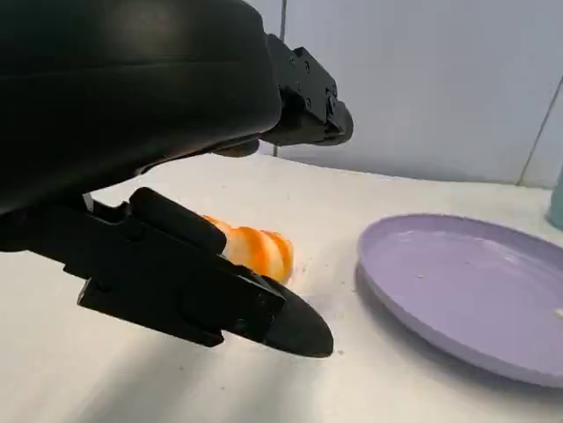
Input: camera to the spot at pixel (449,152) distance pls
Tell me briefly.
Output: It's roughly 54.5 centimeters from the lens.
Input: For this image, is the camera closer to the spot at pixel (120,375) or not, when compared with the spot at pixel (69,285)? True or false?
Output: True.
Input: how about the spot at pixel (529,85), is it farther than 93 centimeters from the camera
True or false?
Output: False.
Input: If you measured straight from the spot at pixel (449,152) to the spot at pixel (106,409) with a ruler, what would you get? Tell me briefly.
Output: About 54.6 centimeters apart.
